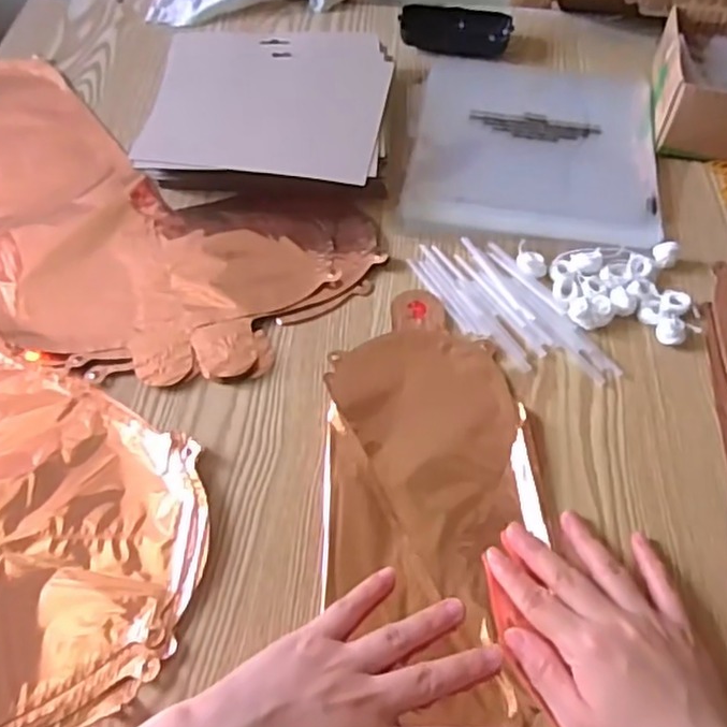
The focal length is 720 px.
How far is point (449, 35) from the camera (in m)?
0.71
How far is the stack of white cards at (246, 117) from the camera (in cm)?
62.3
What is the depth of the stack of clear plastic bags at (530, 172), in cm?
62.3
